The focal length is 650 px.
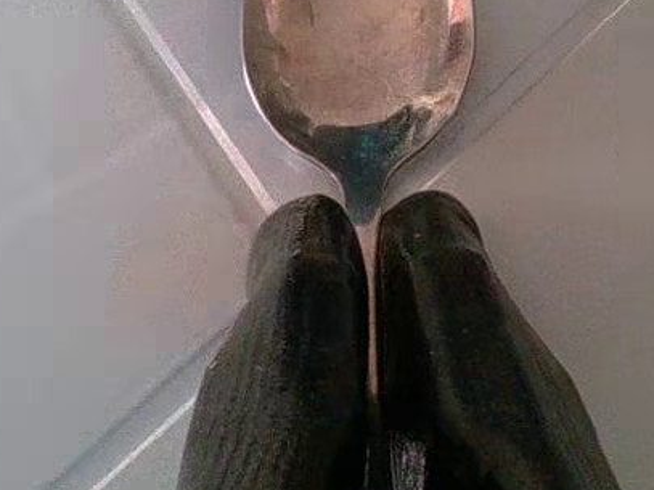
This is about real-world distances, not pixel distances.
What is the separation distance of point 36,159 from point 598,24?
10.6 cm

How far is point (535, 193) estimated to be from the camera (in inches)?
4.19

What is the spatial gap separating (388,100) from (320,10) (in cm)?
2.0

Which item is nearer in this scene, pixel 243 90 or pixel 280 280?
pixel 280 280

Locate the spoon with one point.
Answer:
(359, 4)

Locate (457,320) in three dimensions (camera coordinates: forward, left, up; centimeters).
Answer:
(6.7, -1.3, -0.8)

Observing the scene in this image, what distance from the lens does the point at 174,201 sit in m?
0.110

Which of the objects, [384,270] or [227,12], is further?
[227,12]

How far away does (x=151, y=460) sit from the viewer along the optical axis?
9.8 centimetres

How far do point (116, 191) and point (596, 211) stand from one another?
0.263 feet

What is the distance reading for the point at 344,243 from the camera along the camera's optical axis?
0.086 meters

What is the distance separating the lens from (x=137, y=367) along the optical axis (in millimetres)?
102

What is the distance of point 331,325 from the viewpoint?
0.069 metres

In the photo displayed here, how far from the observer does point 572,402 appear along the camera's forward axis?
0.212 ft

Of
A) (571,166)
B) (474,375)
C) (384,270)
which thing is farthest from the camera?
(571,166)

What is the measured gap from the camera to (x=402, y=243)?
81 mm

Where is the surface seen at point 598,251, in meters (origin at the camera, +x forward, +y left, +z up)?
(0.103, -0.042, -0.001)
